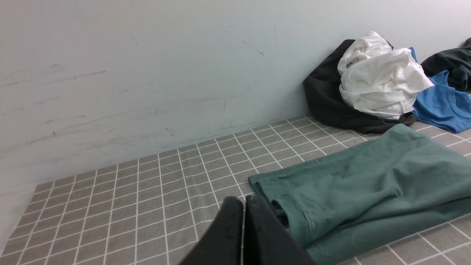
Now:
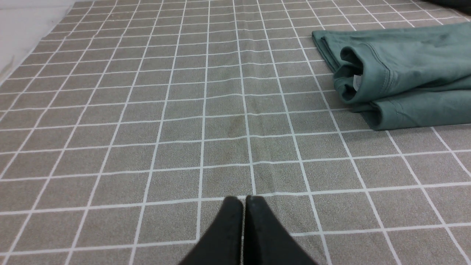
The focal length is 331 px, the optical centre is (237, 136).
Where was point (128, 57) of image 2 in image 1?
[94, 240]
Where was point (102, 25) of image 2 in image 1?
[65, 207]
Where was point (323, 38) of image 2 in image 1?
[257, 183]
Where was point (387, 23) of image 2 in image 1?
[305, 155]
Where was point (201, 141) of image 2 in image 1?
out of view
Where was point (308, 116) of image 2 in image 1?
out of view
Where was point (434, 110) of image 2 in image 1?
[350, 245]
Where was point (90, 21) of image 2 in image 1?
[54, 206]
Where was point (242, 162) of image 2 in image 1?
out of view
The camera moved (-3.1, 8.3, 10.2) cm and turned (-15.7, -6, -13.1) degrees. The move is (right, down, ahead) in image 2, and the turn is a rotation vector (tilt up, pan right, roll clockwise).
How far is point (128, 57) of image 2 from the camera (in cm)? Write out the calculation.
Same point in image 1: (94, 240)
Lens distortion: small
With the camera's turn undone = (94, 240) rotated by (15.7, 6, 13.1) degrees = (129, 116)
Parallax in y = 116 - 57 = 59 px
Pixels from centre = 116 - 136 = -20 px
Depth = (focal length * move down - pixels from centre * move ahead) / parallax = (331 * 8.3 - (-20) * 10.2) / 59 = (2747.3 - (-204)) / 59 = 2951.3 / 59 = 50.0 cm
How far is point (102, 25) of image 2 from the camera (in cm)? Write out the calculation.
Same point in image 1: (65, 207)
Lens distortion: small
With the camera's turn undone = (65, 207) rotated by (15.7, 6, 13.1) degrees = (107, 80)
Parallax in y = 80 - 25 = 55 px
Pixels from centre = 80 - 136 = -56 px
Depth = (focal length * move down - pixels from centre * move ahead) / parallax = (331 * 8.3 - (-56) * 10.2) / 55 = (2747.3 - (-571.2)) / 55 = 3318.5 / 55 = 60.3 cm
